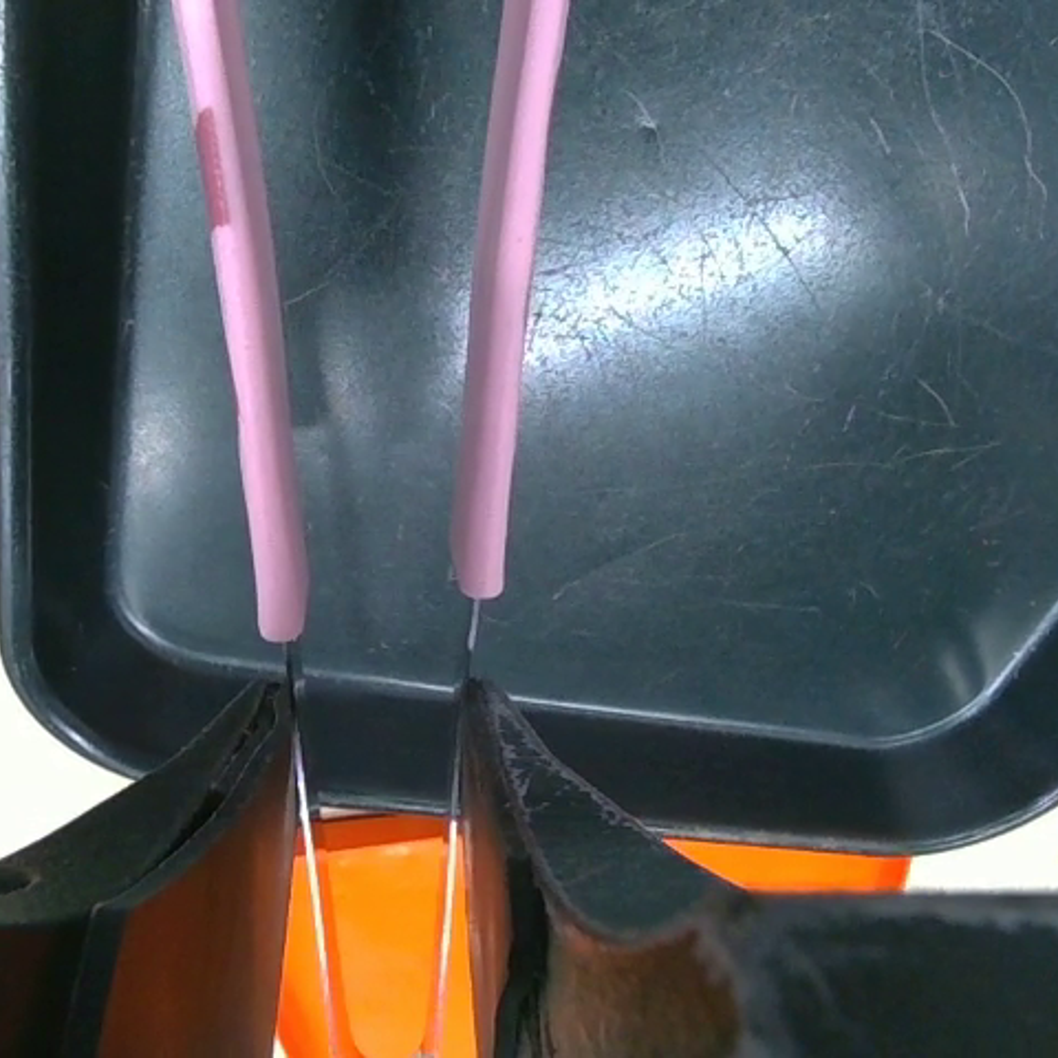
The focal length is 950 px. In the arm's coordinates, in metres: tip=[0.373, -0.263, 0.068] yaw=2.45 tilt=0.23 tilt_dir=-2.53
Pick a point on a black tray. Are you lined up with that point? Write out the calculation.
Black tray: at (940, 417)
Going straight down, the gripper lands at: (375, 517)
Gap right in the image ~ 0.110 m
Gap up in the image ~ 0.021 m
Image right, in the arm's axes = (cos(yaw), sin(yaw)) = (cos(2.45), sin(2.45)) = (-0.770, 0.638)
Image up, in the arm's axes = (-sin(yaw), cos(yaw)) = (-0.638, -0.770)
Move = gap right * image right + gap up * image up = 0.110 * (-0.770, 0.638) + 0.021 * (-0.638, -0.770) = (-0.098, 0.054) m
Target = tip + move = (0.373, -0.263) + (-0.098, 0.054) = (0.275, -0.209) m
Distance to move = sqrt((-0.098)**2 + 0.054**2) = 0.112 m
Lined up (within 0.02 m)? 0.112 >= 0.02, so no
